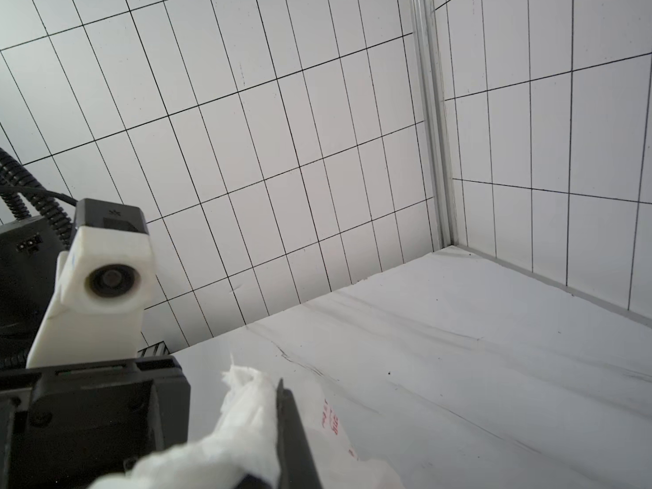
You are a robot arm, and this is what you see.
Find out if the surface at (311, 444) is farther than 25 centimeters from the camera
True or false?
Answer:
False.
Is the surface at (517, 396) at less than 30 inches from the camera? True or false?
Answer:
True.
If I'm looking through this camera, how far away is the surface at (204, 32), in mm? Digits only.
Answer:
504
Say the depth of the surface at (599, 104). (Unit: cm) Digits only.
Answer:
43.9
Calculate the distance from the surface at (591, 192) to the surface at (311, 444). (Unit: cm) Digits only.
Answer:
54.1
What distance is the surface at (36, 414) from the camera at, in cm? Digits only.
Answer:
10.0
